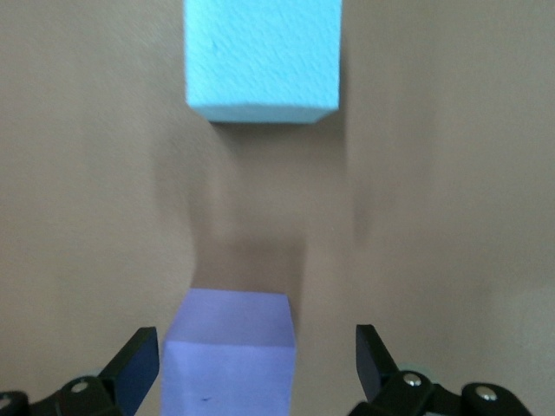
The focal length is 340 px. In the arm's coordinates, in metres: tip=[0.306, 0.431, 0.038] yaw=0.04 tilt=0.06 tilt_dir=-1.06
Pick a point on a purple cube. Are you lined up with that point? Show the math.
Purple cube: at (227, 352)
Going straight down, the gripper lands at: (257, 331)
Error right in the image ≈ -0.011 m
Error up in the image ≈ 0.004 m
Image right, in the arm's axes = (cos(yaw), sin(yaw)) = (cos(0.04), sin(0.04)) = (0.999, 0.040)
Image up, in the arm's axes = (-sin(yaw), cos(yaw)) = (-0.040, 0.999)
Move = error right × image right + error up × image up = -0.011 × (0.999, 0.040) + 0.004 × (-0.040, 0.999) = (-0.011, 0.004) m
New position = tip + move = (0.306, 0.431) + (-0.011, 0.004) = (0.295, 0.435) m
Distance to move = √((-0.011)² + 0.004²) = 0.012 m
Lined up (within 0.02 m)? 0.012 < 0.02, so yes
